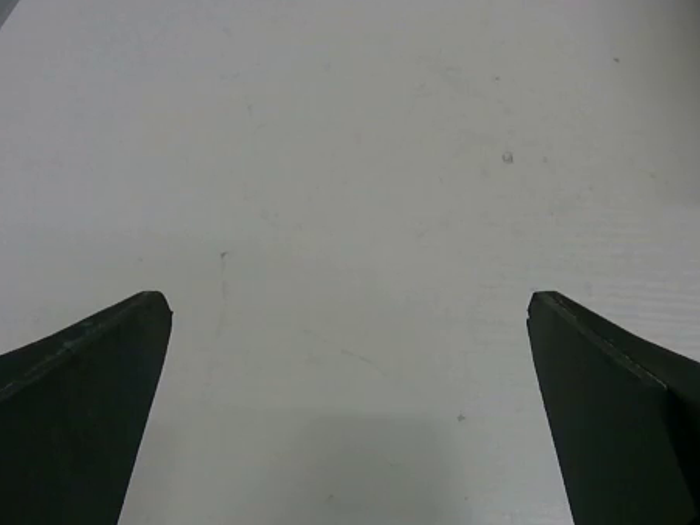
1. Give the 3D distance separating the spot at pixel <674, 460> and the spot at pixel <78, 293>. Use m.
0.236
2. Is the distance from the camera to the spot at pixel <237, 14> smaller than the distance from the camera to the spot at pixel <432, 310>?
no
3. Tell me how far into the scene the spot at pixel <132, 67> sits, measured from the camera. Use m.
0.331
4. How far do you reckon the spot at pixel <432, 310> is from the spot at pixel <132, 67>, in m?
0.221
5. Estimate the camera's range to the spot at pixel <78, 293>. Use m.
0.253
